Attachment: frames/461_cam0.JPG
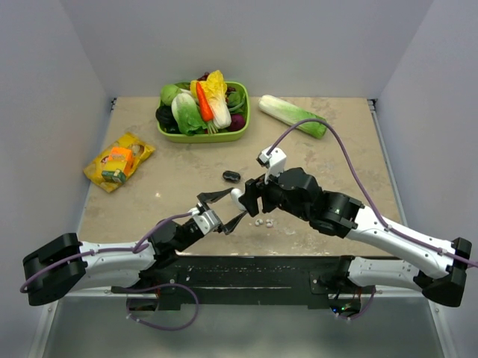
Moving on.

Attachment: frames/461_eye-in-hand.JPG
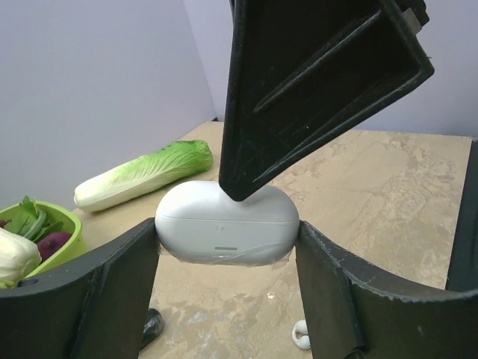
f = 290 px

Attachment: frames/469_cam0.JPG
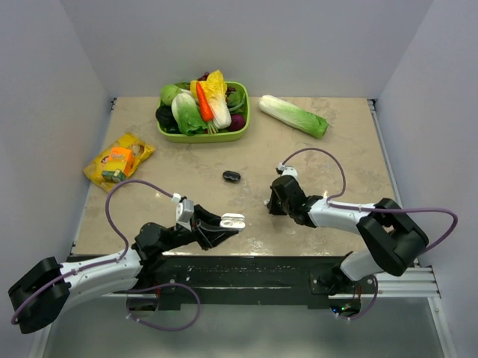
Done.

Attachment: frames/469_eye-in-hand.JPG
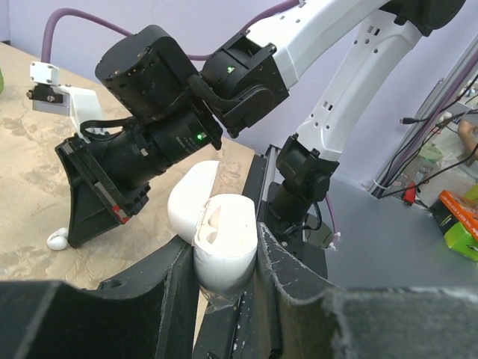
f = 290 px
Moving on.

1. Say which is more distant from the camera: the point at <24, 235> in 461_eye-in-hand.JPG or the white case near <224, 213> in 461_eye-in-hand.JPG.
Comparing the point at <24, 235> in 461_eye-in-hand.JPG with the white case near <224, 213> in 461_eye-in-hand.JPG, the object at greater depth is the point at <24, 235> in 461_eye-in-hand.JPG.
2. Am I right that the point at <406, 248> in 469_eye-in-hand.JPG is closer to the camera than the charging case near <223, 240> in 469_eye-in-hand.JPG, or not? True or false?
false
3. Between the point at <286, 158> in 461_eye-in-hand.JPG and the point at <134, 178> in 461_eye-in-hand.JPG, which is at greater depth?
For the point at <286, 158> in 461_eye-in-hand.JPG versus the point at <134, 178> in 461_eye-in-hand.JPG, the deeper object is the point at <134, 178> in 461_eye-in-hand.JPG.
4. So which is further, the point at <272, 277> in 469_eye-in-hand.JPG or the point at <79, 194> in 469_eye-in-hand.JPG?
Ranking the point at <272, 277> in 469_eye-in-hand.JPG and the point at <79, 194> in 469_eye-in-hand.JPG by depth, the farther comes out as the point at <79, 194> in 469_eye-in-hand.JPG.
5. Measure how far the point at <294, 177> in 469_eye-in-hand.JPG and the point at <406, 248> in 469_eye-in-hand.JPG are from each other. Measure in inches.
From the point at <294, 177> in 469_eye-in-hand.JPG to the point at <406, 248> in 469_eye-in-hand.JPG it is 13.1 inches.
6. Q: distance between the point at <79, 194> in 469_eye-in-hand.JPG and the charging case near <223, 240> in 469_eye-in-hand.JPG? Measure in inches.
A string stretched from the point at <79, 194> in 469_eye-in-hand.JPG to the charging case near <223, 240> in 469_eye-in-hand.JPG would measure 10.2 inches.
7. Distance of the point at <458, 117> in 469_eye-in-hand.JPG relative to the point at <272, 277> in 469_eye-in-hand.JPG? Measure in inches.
The actual distance between the point at <272, 277> in 469_eye-in-hand.JPG and the point at <458, 117> in 469_eye-in-hand.JPG is close to 30.9 inches.
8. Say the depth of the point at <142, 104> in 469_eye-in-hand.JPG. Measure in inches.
The point at <142, 104> in 469_eye-in-hand.JPG has a depth from the camera of 9.5 inches.
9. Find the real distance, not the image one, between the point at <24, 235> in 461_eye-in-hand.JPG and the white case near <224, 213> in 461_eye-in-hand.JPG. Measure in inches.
The distance from the point at <24, 235> in 461_eye-in-hand.JPG to the white case near <224, 213> in 461_eye-in-hand.JPG is 19.7 inches.
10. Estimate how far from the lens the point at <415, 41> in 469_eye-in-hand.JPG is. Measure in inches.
Measured from the camera, the point at <415, 41> in 469_eye-in-hand.JPG is 14.0 inches away.
